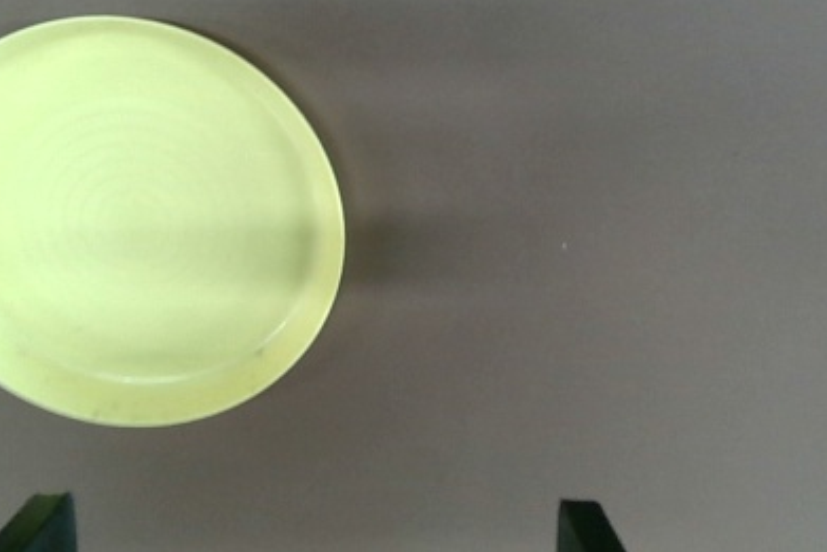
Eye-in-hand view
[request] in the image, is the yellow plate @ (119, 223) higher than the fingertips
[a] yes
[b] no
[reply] a
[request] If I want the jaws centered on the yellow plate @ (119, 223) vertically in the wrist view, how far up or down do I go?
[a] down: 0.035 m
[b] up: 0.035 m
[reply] b
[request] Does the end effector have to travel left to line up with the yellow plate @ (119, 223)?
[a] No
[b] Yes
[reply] b
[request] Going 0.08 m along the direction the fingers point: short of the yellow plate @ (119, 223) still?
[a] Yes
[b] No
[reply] a
